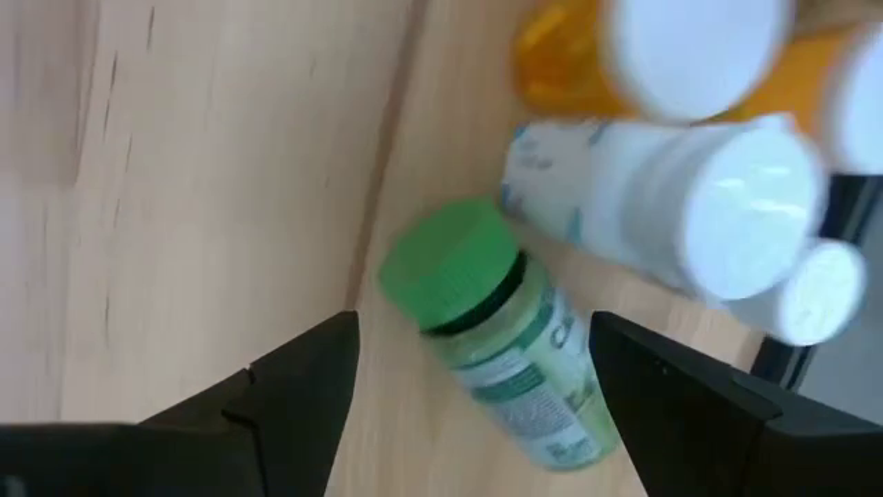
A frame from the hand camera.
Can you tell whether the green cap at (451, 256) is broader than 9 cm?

No.

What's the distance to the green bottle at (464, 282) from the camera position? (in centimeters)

13.0 cm.

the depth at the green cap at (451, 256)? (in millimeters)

131 mm.

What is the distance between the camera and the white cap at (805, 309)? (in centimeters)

13.7 cm.

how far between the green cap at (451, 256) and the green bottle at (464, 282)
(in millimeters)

8 mm.

